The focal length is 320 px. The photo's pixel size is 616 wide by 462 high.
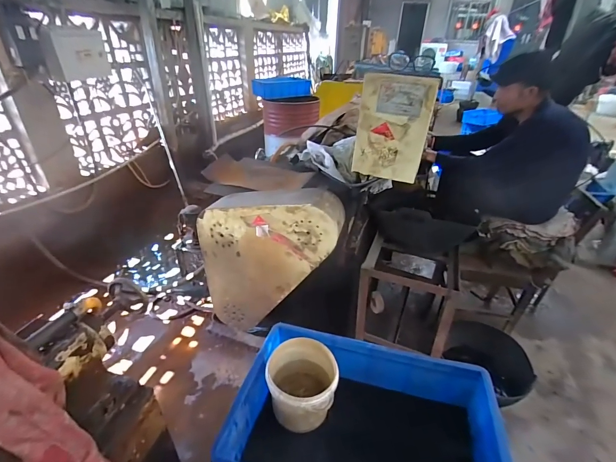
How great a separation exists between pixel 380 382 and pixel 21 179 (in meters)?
2.618

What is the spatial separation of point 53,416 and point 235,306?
3.299 feet

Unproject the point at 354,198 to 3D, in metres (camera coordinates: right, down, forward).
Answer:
(0.180, -0.124, 1.217)

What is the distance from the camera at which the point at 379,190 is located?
1.296 meters

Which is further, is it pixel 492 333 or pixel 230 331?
pixel 230 331

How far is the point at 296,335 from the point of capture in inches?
33.05

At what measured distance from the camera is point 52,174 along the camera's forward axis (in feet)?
7.569

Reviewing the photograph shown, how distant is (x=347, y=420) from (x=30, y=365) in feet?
2.502

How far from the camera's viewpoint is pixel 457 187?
1.531 metres

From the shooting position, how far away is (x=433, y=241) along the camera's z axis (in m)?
1.400

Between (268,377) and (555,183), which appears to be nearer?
(268,377)

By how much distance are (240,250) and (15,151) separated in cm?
195.6

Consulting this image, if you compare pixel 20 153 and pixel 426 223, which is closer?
pixel 426 223

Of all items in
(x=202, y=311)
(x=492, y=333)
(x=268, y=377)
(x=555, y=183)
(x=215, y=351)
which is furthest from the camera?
(x=202, y=311)

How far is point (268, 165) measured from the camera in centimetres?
154.4

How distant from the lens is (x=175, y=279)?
2.012 meters

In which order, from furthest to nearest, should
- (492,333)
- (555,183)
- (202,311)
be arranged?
(202,311), (492,333), (555,183)

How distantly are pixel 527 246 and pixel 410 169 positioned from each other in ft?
2.807

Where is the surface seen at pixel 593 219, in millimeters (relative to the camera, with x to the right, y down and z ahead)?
(1266, -53, 1400)

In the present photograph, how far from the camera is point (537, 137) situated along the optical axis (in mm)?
1306

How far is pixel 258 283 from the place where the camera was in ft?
4.509

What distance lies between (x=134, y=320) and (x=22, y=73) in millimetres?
1708

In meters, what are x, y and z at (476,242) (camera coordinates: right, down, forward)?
(0.899, 0.064, 1.688)
